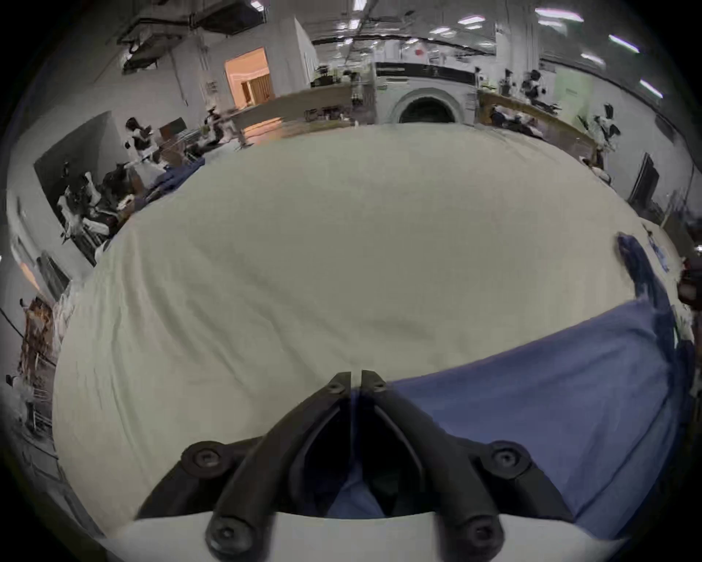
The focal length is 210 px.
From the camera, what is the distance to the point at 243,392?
0.125m

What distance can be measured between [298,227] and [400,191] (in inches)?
5.60

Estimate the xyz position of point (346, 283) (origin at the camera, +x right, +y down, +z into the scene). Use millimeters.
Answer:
(-4, 1, 176)

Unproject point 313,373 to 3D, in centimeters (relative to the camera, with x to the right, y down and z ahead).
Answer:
(-2.5, 6.2, 13.0)

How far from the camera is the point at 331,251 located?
7.89 inches

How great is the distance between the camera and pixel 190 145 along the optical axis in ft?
7.219

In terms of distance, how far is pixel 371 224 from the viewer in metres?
0.221

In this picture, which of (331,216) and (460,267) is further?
(331,216)

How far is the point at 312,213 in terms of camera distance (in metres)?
0.245

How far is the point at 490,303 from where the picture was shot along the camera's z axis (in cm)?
14.9

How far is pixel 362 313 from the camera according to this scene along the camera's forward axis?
15.7cm

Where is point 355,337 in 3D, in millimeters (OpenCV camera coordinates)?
(3, 40, 146)

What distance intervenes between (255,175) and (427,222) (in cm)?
36.5

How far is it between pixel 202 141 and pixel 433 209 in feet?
12.268

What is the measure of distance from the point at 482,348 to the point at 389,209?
180 millimetres

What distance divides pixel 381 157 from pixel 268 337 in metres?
0.362

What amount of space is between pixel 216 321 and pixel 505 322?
0.247 meters

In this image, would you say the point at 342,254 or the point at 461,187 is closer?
the point at 342,254

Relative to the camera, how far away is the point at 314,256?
0.653ft

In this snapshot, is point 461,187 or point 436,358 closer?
point 436,358

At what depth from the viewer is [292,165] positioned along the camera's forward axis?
0.371 meters

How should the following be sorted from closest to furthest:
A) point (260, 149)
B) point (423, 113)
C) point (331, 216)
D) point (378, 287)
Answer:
point (378, 287) → point (331, 216) → point (260, 149) → point (423, 113)

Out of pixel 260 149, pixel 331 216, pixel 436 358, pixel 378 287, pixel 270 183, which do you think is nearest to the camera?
pixel 436 358
